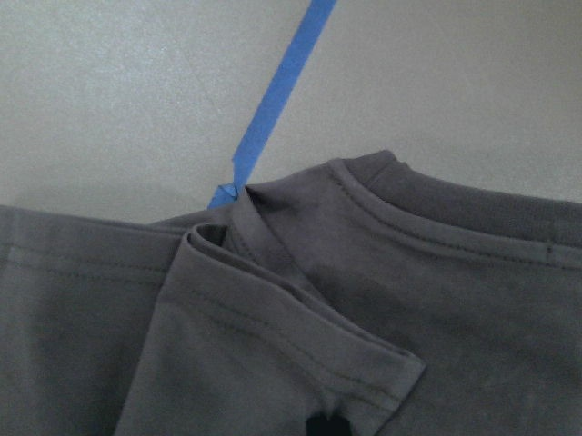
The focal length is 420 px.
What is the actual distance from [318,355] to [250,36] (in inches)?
5.31

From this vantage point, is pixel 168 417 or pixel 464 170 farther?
pixel 464 170

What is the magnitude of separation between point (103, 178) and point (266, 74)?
8.3cm

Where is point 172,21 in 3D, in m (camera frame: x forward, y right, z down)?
(0.186, -0.053, -0.087)

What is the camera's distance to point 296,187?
0.164 m

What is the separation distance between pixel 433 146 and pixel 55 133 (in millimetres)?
162

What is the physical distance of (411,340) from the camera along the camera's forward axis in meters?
0.152

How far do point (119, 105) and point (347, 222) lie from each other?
0.363 ft

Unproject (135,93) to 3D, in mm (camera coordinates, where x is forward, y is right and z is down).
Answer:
(183, -68, -54)

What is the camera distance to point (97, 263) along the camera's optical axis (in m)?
0.160

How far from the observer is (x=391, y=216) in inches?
6.10

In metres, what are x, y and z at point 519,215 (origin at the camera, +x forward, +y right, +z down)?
(0.149, 0.081, 0.000)

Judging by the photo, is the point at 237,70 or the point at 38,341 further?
the point at 237,70

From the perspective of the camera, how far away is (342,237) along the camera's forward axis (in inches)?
6.32

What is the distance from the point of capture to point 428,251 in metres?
0.155

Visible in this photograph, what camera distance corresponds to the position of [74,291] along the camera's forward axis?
0.160 m

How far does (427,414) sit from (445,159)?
98 mm

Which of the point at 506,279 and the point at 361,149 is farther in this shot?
the point at 361,149

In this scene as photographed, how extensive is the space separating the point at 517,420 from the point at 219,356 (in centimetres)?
10.5

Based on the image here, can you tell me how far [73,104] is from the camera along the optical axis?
183 millimetres

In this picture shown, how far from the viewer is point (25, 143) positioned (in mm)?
182
